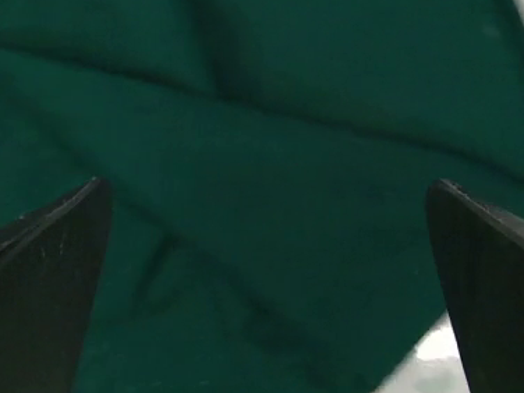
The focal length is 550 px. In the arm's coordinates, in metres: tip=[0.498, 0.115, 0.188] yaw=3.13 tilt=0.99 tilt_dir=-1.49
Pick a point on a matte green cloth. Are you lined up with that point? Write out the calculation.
Matte green cloth: at (269, 80)
Where the gripper would land, going straight down: (309, 191)
Gap right in the picture ≈ -0.025 m
Gap up in the picture ≈ 0.065 m
Picture right, in the arm's axes = (cos(yaw), sin(yaw)) = (cos(3.13), sin(3.13)) = (-1.000, 0.012)
Picture up, in the arm's axes = (-sin(yaw), cos(yaw)) = (-0.012, -1.000)
Move = gap right × picture right + gap up × picture up = -0.025 × (-1.000, 0.012) + 0.065 × (-0.012, -1.000) = (0.024, -0.065) m
Target = tip + move = (0.498, 0.115) + (0.024, -0.065) = (0.522, 0.050) m
Length of the move = √(0.024² + (-0.065)²) = 0.069 m
Lined up (within 0.02 m)? 0.069 ≥ 0.02, so no
